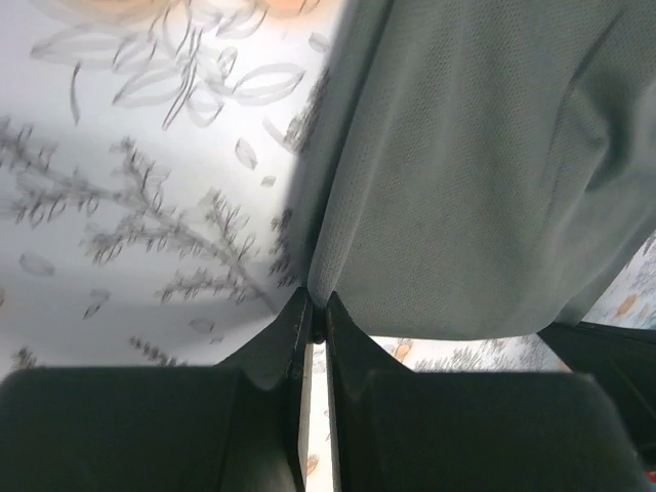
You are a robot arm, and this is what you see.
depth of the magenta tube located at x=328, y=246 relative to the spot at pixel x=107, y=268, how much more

This image doesn't seem to have a magenta tube in it.

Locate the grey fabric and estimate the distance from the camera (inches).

x=461, y=174, 6.4 inches

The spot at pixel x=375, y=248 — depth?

The spot at pixel x=375, y=248 is at a depth of 6.1 inches.

